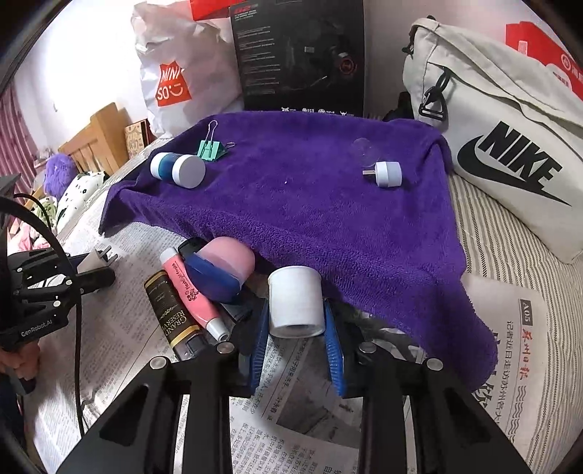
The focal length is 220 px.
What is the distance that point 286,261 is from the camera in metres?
0.122

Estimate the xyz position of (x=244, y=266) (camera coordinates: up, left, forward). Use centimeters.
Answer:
(-1.1, 2.9, 12.6)

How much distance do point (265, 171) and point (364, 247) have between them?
0.434 ft

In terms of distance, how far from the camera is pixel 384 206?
17.1 cm

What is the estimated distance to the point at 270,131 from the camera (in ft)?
0.905

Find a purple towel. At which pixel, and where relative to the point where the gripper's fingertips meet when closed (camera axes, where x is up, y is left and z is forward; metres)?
[310, 204], offset (0.072, -0.010, 0.051)

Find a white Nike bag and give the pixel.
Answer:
(510, 146)

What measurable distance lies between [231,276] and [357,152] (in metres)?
0.174

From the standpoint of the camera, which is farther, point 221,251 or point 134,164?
point 134,164

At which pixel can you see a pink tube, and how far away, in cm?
[193, 292], 12.9 cm

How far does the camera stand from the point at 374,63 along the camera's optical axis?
27.6 cm

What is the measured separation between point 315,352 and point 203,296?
74 millimetres

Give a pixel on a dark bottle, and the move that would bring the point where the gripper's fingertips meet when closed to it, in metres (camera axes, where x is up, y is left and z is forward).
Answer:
(173,315), offset (-0.006, 0.077, -0.009)

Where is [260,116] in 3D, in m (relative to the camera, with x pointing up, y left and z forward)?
(0.185, 0.050, 0.274)

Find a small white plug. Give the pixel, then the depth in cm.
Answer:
[387, 174], 17.2 cm

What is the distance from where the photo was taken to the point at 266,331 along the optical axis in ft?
0.325

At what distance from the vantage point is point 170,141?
25.4cm

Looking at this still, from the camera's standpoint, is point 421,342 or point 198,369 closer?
point 198,369

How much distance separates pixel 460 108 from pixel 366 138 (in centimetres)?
11.9

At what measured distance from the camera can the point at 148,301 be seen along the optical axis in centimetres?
13.9

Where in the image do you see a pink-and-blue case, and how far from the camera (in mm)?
(219, 266), 119 mm

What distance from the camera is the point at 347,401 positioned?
93 mm

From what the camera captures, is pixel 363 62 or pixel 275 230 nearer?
pixel 275 230
